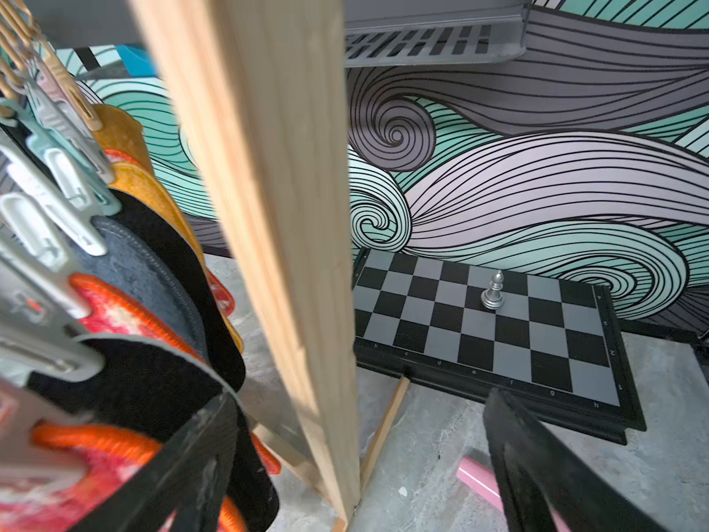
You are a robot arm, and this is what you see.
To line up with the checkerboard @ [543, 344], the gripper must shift right.
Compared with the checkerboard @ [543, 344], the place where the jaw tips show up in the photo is lower.
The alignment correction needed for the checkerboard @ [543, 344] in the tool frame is 8.9 inches to the right and 6.1 inches down.
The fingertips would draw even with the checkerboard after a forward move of 8.7 inches.
